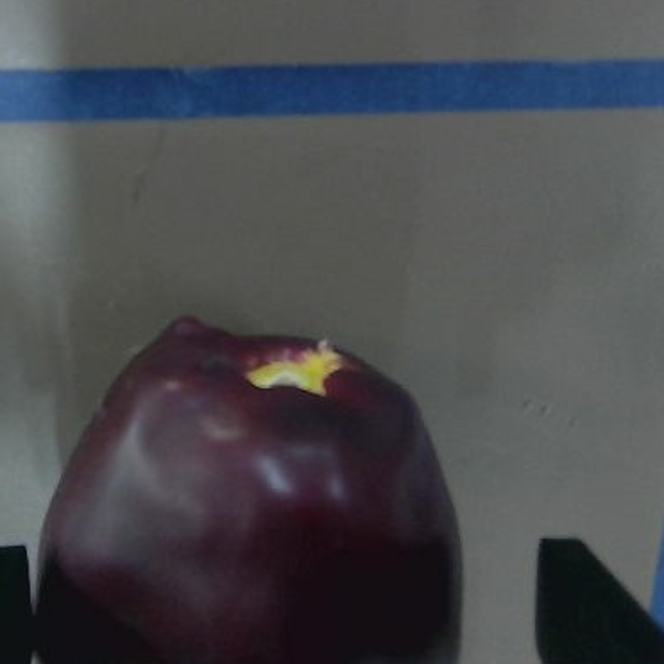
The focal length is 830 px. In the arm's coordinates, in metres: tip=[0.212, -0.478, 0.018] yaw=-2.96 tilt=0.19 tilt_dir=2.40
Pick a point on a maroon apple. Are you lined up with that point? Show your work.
Maroon apple: pixel (247, 491)
Where the gripper would land: (278, 560)
Offset right in the image ≈ -0.008 m
Offset up in the image ≈ 0.023 m
Image right, in the arm's axes = (cos(yaw), sin(yaw)) = (cos(-2.96), sin(-2.96)) = (-0.984, -0.181)
Image up, in the arm's axes = (-sin(yaw), cos(yaw)) = (0.181, -0.984)
Move = offset right * image right + offset up * image up = -0.008 * (-0.984, -0.181) + 0.023 * (0.181, -0.984) = (0.012, -0.021) m
New position = tip + move = (0.212, -0.478) + (0.012, -0.021) = (0.224, -0.499) m
Length of the move = sqrt(0.012^2 + (-0.021)^2) = 0.024 m
Lined up (within 0.02 m)? 0.024 >= 0.02, so no
